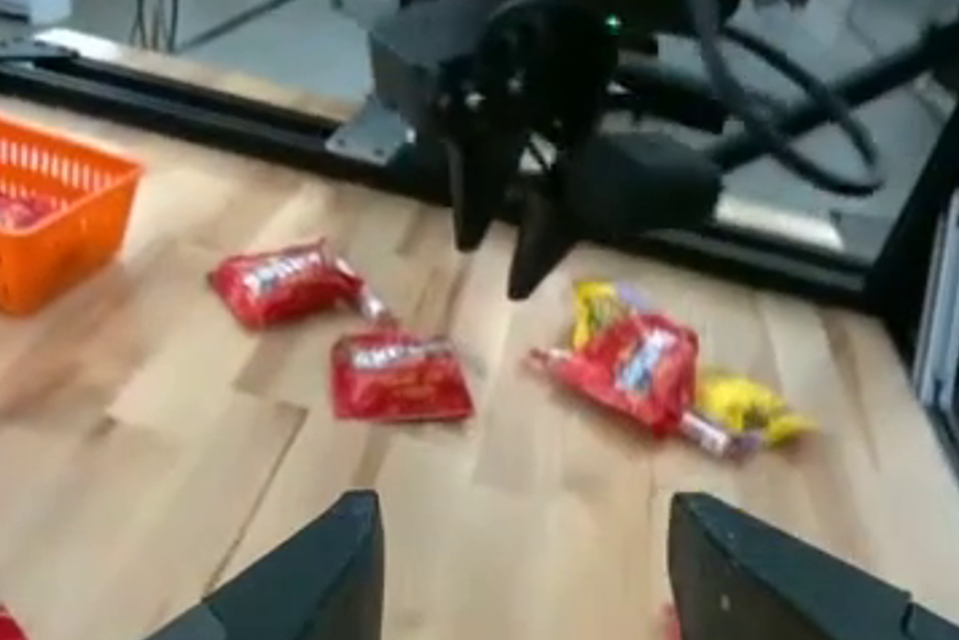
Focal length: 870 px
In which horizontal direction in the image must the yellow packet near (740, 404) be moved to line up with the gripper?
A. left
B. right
A.
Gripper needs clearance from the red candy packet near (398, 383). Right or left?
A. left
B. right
B.
